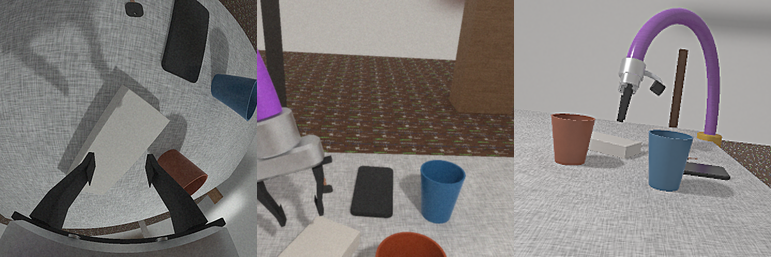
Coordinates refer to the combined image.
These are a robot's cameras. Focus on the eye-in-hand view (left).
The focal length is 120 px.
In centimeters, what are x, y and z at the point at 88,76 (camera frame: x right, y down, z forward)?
(-4.8, -6.4, 13.1)

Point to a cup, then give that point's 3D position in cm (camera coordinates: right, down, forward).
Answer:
(183, 171), at (9.4, 7.2, 18.3)

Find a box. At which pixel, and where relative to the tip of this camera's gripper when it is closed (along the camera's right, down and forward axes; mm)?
[120, 138], offset (-3, -17, 44)

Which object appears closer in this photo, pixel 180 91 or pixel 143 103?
pixel 143 103

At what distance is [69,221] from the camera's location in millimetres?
313

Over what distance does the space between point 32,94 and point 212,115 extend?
34.8cm

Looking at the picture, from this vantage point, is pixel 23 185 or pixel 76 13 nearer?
pixel 76 13

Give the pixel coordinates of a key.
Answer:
(134,8)

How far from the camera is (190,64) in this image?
153 mm

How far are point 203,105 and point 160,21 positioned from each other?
176mm

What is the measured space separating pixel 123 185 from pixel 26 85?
10.64 inches

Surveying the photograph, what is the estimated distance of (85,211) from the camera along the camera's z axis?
0.288 meters

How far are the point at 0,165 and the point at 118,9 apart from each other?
1.128 feet

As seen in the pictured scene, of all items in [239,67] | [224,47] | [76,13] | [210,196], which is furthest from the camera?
[210,196]

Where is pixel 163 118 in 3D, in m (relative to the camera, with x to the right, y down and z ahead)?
(0.048, -0.014, 0.158)

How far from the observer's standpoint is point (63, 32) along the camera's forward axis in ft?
0.305

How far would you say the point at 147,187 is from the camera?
296mm

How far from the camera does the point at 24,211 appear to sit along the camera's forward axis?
0.229 metres

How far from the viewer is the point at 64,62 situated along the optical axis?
11.3 cm

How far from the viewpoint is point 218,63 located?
17.6cm

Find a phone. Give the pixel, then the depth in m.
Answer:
(186, 39), 0.131 m
